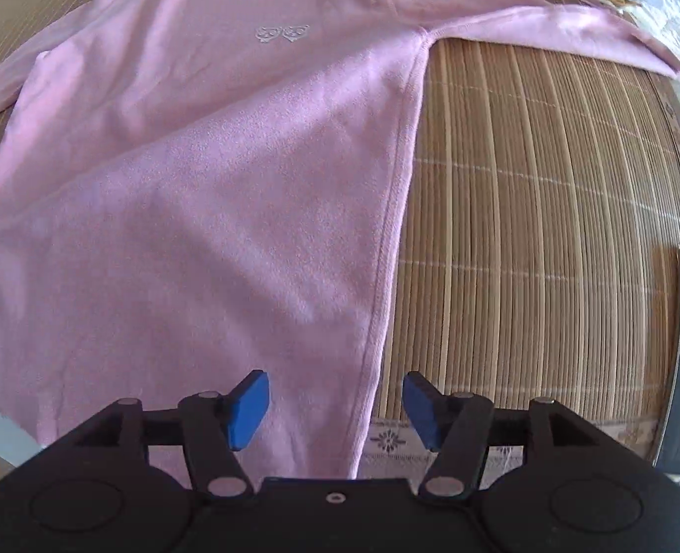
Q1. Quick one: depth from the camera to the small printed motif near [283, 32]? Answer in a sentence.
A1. The camera is 0.21 meters from the small printed motif near [283, 32].

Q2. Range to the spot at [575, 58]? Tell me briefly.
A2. Somewhere near 0.20 meters.

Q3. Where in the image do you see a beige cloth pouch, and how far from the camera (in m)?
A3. I can't see the beige cloth pouch here.

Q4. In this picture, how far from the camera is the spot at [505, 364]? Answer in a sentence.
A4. The spot at [505, 364] sits about 0.17 meters away.

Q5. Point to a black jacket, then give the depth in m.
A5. There isn't a black jacket in this view.

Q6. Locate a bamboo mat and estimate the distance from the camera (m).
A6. [536, 226], 0.18 meters

